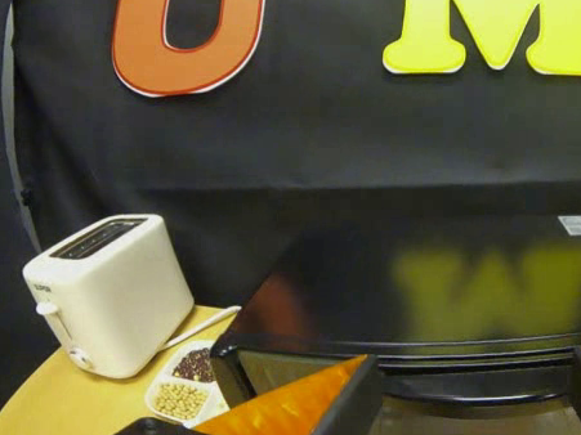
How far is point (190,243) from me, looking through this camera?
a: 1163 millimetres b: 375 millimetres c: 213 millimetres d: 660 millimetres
d
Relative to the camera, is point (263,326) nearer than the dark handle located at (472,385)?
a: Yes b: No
b
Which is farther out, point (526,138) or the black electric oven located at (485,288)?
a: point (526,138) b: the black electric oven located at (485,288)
a
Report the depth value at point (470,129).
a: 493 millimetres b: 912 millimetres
a
